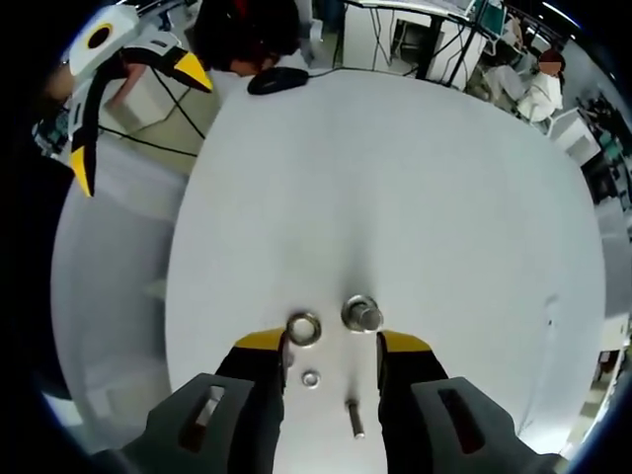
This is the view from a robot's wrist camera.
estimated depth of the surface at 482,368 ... 169mm
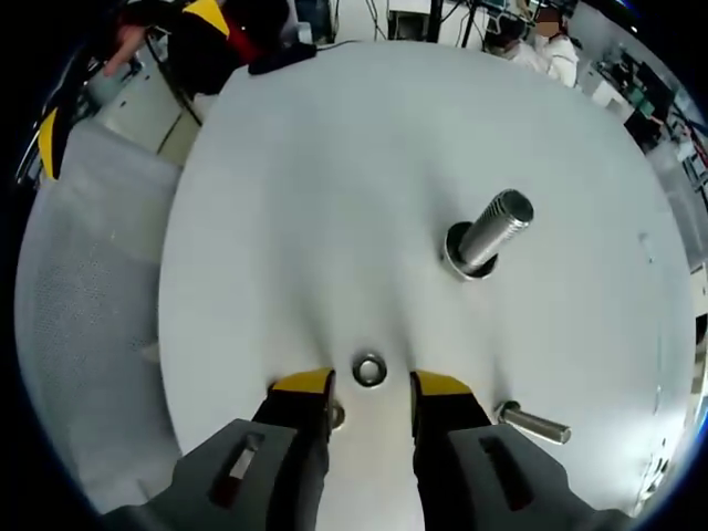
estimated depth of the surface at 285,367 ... 125mm
